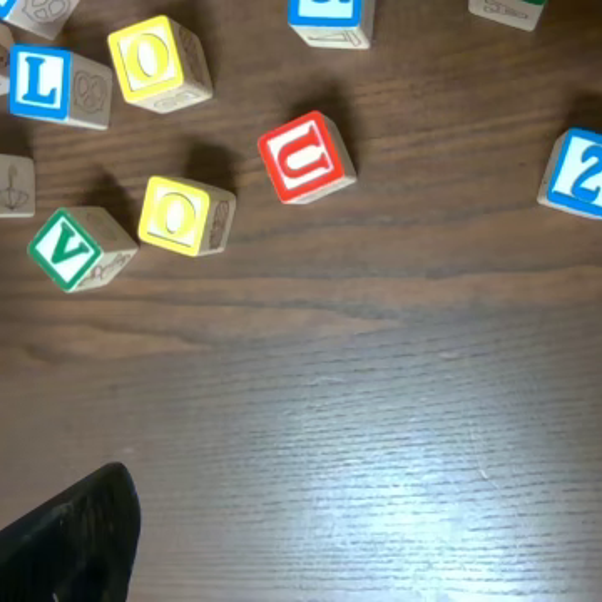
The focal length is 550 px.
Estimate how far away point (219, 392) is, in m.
0.284
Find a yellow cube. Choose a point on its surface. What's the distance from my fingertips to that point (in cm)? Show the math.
Where the fingertips would meet: pixel (374, 497), depth ≈ 9.5 cm
Yellow cube: pixel (159, 61), depth ≈ 23.1 cm
Forward = object depth - fingertip depth = 23.1 - 9.5 = 13.6 cm
Right of the fingertips ≈ -9.2 cm
Down from the fingertips ≈ -13.6 cm
Total distance = √(forward² + right² + down²) = √(13.6² + (-9.2)² + (-13.6)²) = 21.3 cm
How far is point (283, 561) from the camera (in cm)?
29.3
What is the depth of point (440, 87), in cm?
24.3
